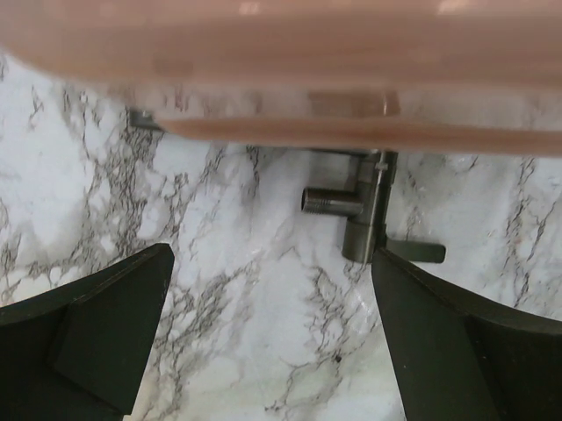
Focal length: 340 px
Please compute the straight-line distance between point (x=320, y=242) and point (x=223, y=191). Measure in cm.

9 cm.

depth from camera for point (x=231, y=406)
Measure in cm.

32 cm.

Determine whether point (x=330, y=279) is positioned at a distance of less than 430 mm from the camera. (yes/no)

Yes.

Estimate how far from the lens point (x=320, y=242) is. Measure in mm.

275 mm.

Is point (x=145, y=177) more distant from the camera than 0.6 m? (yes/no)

No.

